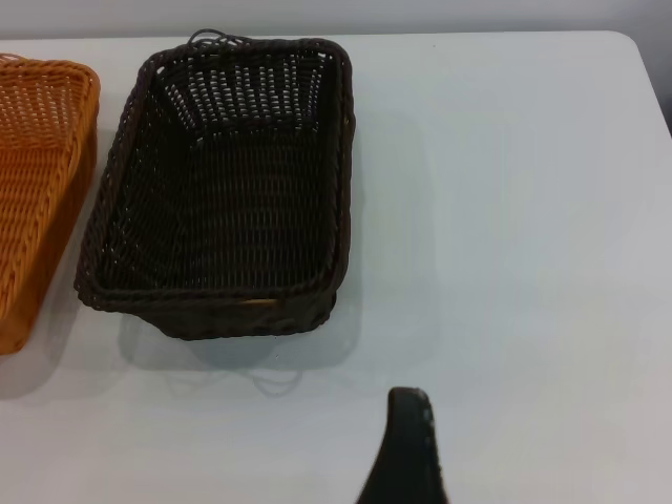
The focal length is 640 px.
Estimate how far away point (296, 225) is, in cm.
57.6
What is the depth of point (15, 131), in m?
0.647
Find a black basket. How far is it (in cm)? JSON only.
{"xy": [226, 189], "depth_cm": 60.3}
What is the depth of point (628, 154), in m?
0.614
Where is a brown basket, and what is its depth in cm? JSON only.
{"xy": [37, 177], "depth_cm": 63.0}
